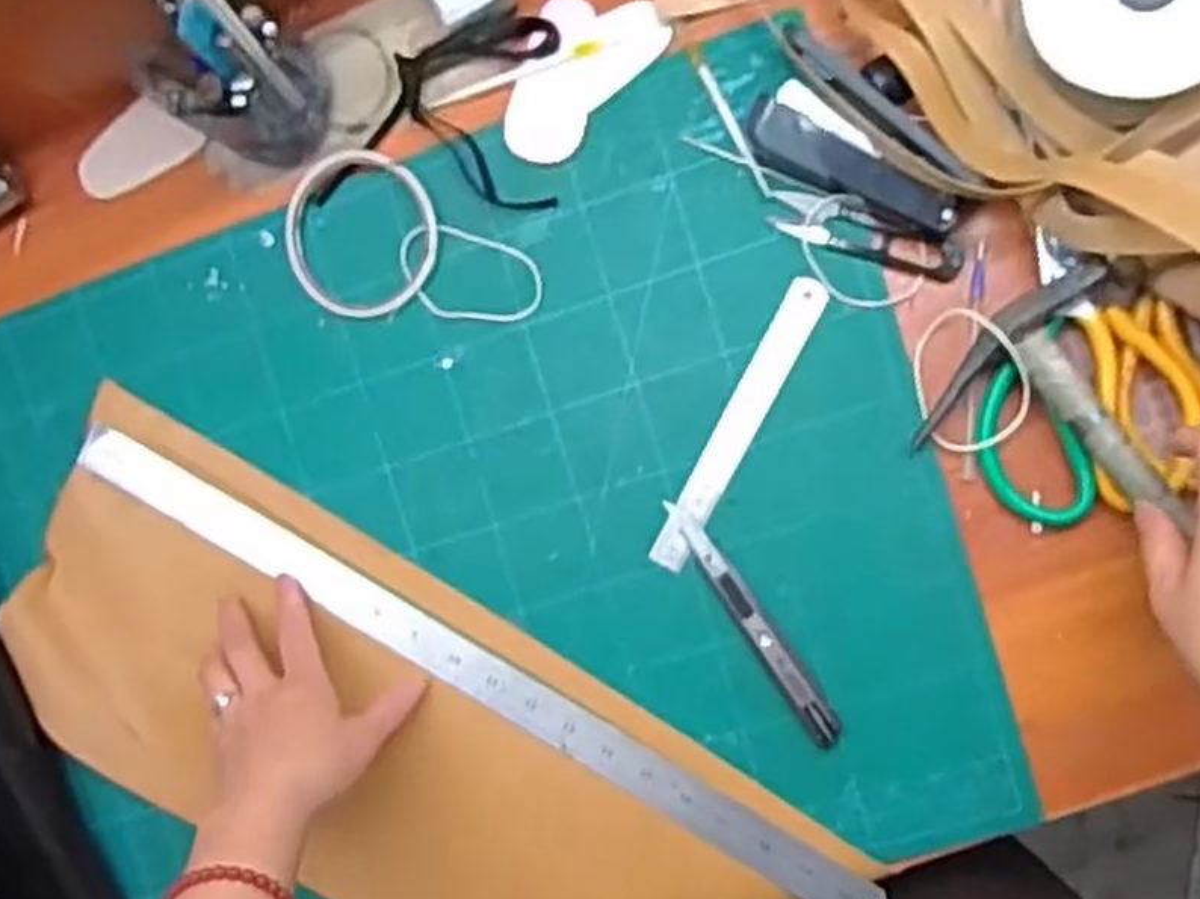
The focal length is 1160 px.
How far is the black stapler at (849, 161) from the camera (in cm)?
59.8
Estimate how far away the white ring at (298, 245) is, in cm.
64.8
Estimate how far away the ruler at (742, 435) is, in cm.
63.0
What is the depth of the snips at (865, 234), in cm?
60.6
